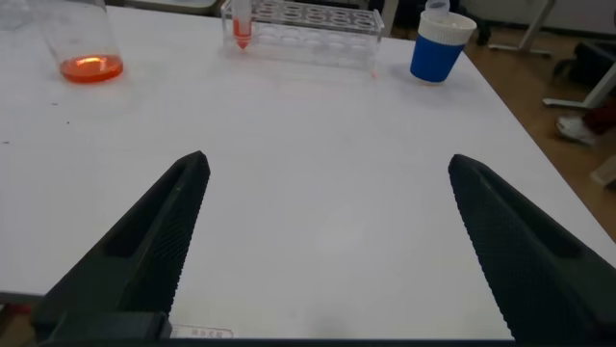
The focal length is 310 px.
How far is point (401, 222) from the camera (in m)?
0.293
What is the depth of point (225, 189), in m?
0.300
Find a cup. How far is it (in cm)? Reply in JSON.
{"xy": [446, 34], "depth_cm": 43.4}
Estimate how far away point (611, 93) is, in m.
2.284
